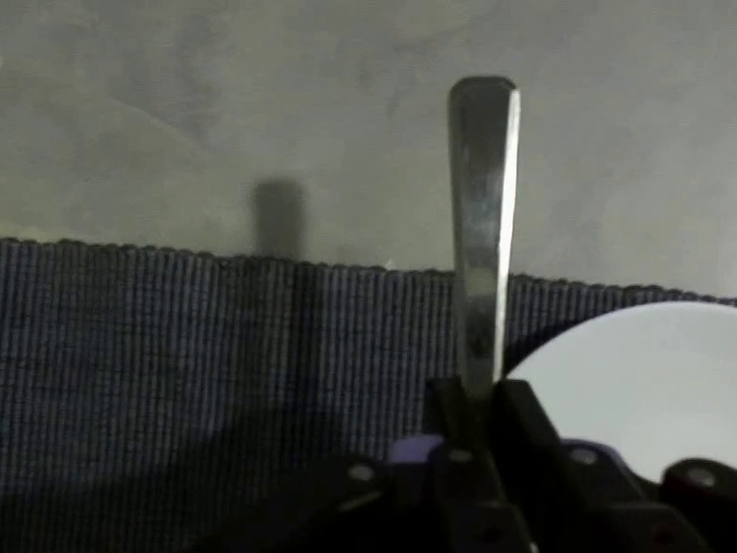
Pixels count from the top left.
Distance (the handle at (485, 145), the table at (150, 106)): 118 mm
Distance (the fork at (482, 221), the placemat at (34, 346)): 143 mm
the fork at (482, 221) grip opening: 13 mm
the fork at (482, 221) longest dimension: 75 mm
